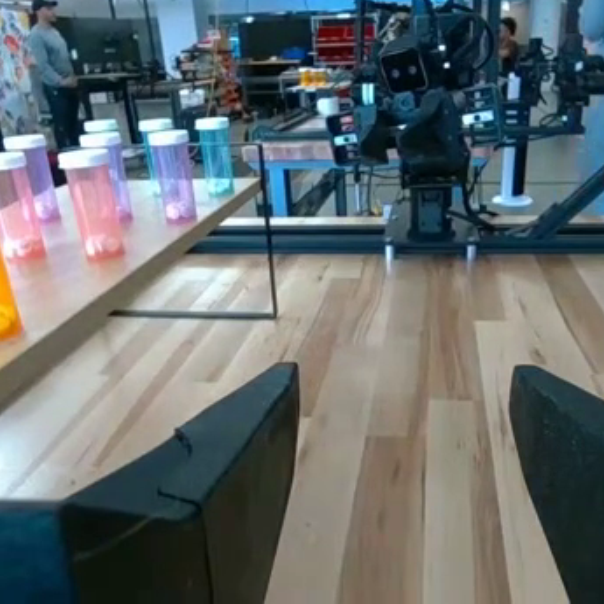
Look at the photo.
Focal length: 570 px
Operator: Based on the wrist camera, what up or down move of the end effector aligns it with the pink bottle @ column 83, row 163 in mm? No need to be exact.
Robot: Up 15 mm.
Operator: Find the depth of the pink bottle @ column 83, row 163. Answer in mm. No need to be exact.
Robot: 324 mm.
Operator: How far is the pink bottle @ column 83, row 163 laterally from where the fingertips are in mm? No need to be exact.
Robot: Left 173 mm.
